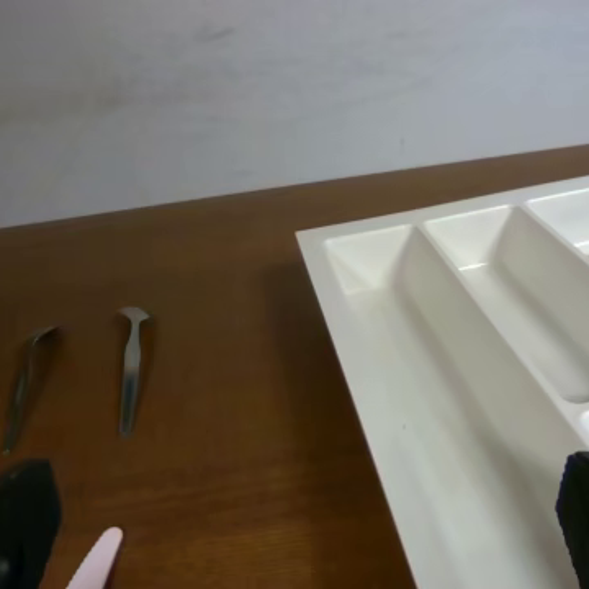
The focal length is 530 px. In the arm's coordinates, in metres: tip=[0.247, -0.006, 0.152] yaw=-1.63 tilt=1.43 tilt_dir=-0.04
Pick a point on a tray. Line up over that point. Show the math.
Tray: pixel (524, 359)
Spot straight below the gripper: below the picture
Offset right in the picture ≈ 0.096 m
Offset up in the picture ≈ 0.147 m
Picture right, in the arm's axes = (cos(yaw), sin(yaw)) = (cos(-1.63), sin(-1.63)) = (-0.059, -0.998)
Picture up, in the arm's axes = (-sin(yaw), cos(yaw)) = (0.998, -0.059)
Move = offset right × picture right + offset up × picture up = 0.096 × (-0.059, -0.998) + 0.147 × (0.998, -0.059) = (0.141, -0.104) m
Target = tip + move = (0.247, -0.006) + (0.141, -0.104) = (0.388, -0.110) m
Length of the move = √(0.141² + (-0.104)²) = 0.175 m
Already lined up (within 0.02 m)? 0.175 ≥ 0.02, so no
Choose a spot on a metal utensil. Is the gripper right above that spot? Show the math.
Metal utensil: pixel (138, 316)
Spot straight below the gripper: below the picture
Offset right in the picture ≈ -0.159 m
Offset up in the picture ≈ 0.283 m
Picture right, in the arm's axes = (cos(yaw), sin(yaw)) = (cos(-1.63), sin(-1.63)) = (-0.059, -0.998)
Picture up, in the arm's axes = (-sin(yaw), cos(yaw)) = (0.998, -0.059)
Move = offset right × picture right + offset up × picture up = -0.159 × (-0.059, -0.998) + 0.283 × (0.998, -0.059) = (0.292, 0.142) m
Target = tip + move = (0.247, -0.006) + (0.292, 0.142) = (0.539, 0.136) m
Length of the move = √(0.292² + 0.142²) = 0.325 m
Lined up (within 0.02 m)? 0.325 ≥ 0.02, so no
